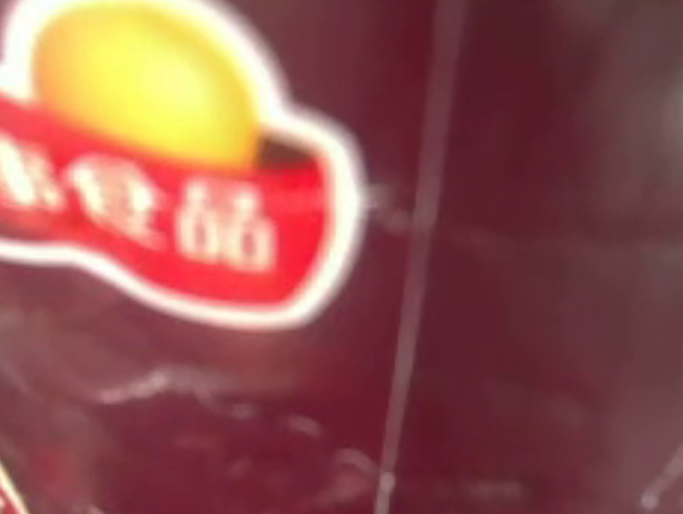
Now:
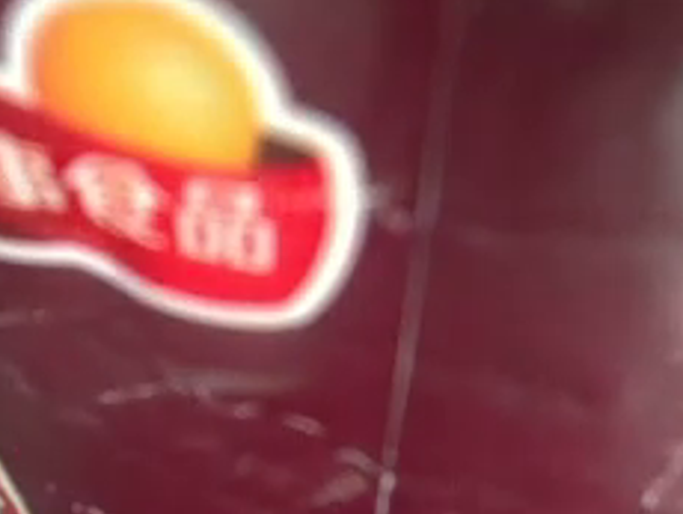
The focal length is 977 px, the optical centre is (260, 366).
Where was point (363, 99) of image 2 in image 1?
on the gripper
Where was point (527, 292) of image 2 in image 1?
on the gripper
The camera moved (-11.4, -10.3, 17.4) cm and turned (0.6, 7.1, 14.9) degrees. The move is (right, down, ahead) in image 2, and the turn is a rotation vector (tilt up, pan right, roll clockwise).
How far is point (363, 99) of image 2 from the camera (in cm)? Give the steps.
In image 1: it moves with the camera, so can't triangulate
Depth ≈ 3.2 cm
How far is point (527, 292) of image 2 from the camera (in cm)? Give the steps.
In image 1: it moves with the camera, so can't triangulate
Depth ≈ 3.6 cm
